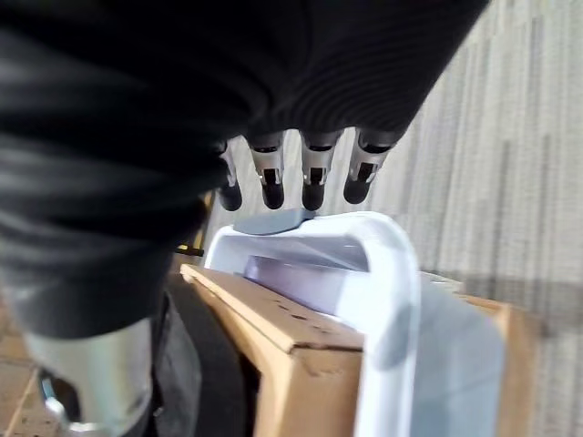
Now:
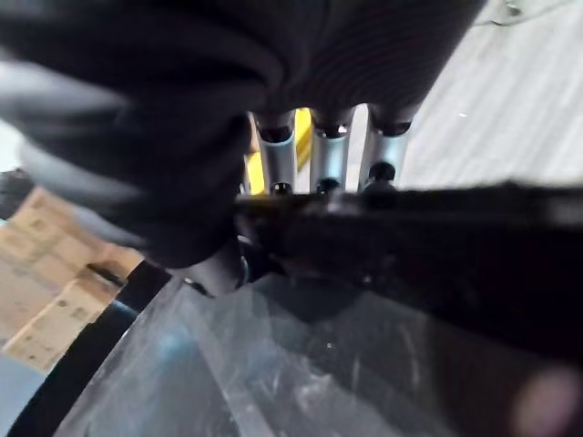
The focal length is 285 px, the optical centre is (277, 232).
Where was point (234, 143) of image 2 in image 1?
on the gripper
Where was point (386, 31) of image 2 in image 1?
on the gripper
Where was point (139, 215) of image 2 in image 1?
on the gripper
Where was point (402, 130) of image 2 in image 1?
on the gripper
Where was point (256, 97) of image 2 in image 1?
on the gripper
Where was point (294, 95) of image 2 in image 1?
on the gripper
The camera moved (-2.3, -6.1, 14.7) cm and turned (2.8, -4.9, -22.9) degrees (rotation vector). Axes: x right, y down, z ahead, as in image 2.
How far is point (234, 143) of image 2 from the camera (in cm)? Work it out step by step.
Match in image 1: it moves with the camera, so can't triangulate
Depth ≈ 7.8 cm
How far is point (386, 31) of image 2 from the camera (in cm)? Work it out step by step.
Match in image 1: it moves with the camera, so can't triangulate
Depth ≈ 7.0 cm
